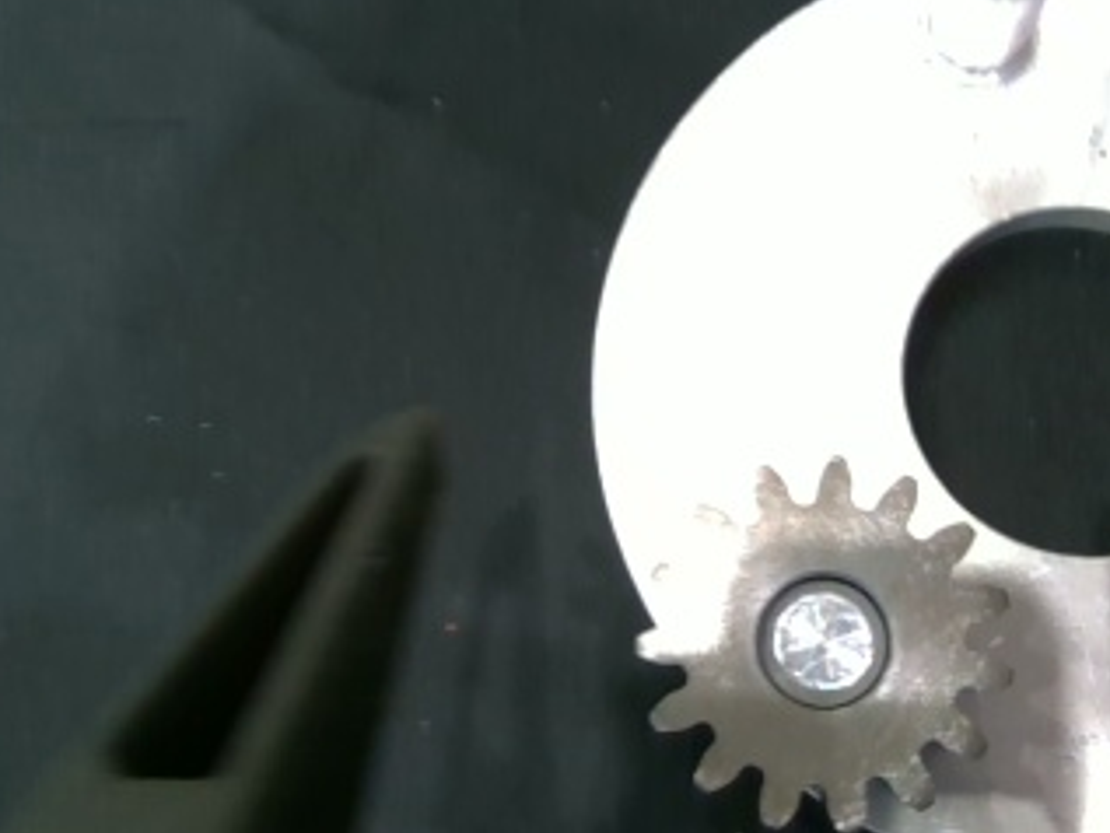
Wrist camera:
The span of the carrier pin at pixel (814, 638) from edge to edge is 1.5cm.
